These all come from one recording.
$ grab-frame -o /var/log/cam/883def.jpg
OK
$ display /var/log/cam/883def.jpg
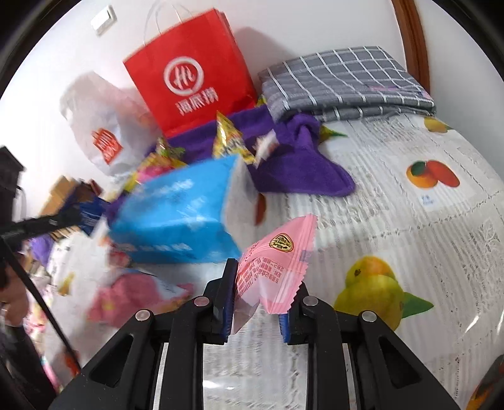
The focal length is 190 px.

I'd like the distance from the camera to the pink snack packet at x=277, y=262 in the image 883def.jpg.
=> 0.080 m
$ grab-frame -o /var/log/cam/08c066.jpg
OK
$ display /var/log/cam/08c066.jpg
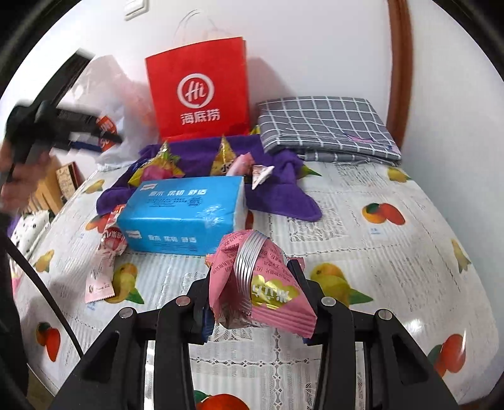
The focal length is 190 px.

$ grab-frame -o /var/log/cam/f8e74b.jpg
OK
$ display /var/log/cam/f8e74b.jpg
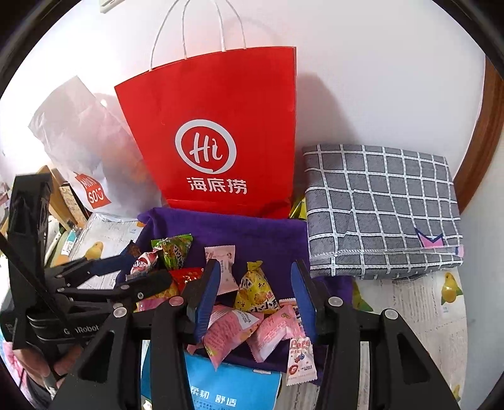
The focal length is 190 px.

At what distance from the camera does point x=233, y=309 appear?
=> 0.208 m
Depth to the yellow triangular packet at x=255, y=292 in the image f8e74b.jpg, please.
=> 0.216 m
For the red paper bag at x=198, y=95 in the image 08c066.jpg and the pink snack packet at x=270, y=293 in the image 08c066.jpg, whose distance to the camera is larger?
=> the red paper bag
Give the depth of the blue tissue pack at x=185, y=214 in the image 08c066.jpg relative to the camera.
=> 0.193 m
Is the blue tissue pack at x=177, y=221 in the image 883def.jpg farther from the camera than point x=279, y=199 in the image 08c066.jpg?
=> no
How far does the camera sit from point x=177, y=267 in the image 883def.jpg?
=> 0.185 m
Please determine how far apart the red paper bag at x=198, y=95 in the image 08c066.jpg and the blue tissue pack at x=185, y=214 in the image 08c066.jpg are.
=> 0.320 m
